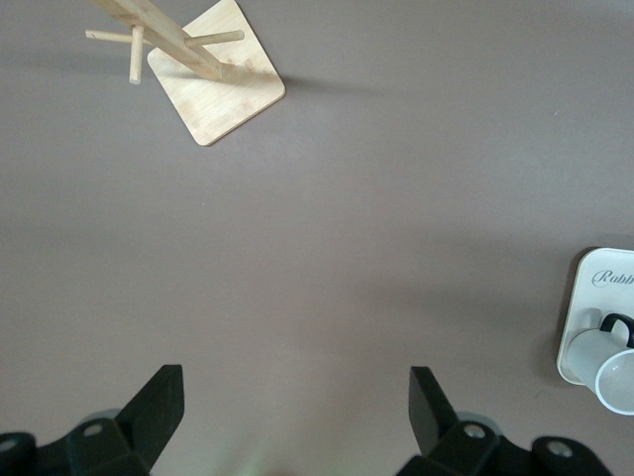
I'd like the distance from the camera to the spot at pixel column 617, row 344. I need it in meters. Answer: Somewhere near 0.534 m.
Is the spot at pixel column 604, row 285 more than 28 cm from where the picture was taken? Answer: yes
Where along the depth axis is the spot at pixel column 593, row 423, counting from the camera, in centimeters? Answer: About 62.1 cm.
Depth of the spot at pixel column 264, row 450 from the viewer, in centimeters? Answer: It's roughly 68.0 cm from the lens.
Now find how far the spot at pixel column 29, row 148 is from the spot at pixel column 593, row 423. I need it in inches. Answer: It comes to 40.5 in.
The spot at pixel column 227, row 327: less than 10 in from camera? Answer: no
